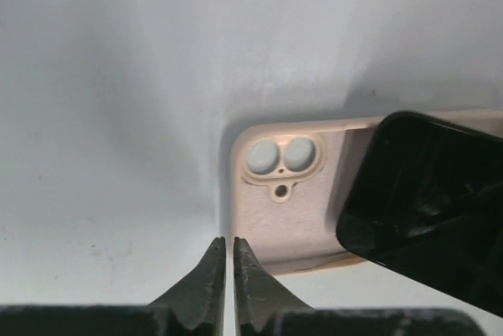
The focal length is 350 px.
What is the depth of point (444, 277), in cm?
15.6
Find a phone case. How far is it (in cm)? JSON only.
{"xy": [288, 227], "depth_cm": 17.9}
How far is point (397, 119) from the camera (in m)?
0.147
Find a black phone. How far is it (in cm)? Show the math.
Position in the image: (430, 213)
Edge pixels: (423, 283), (486, 134)
Span in the image = sqrt((486 - 423)^2 + (283 - 134)^2) = 162 px
Real span ≈ 6.8 cm
Distance from the camera = focal length * real span / span in the image = 350 * 6.8 / 162 = 14.7 cm
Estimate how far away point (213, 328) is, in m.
0.068
